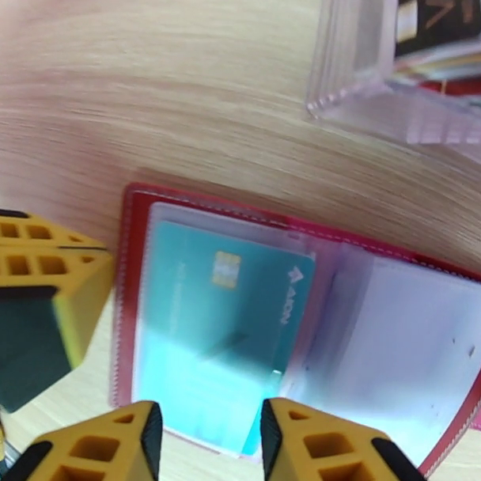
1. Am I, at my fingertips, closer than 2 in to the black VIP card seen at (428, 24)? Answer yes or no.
no
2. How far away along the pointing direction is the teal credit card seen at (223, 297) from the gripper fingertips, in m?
0.030 m along the approach axis.
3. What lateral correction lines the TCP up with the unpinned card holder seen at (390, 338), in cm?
About 5.5 cm to the right, I think.
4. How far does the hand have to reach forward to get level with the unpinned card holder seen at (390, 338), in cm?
Looks like 0.9 cm.
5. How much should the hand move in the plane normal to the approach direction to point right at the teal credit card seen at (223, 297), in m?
Move the gripper 0.003 m to the right and 0.022 m up.
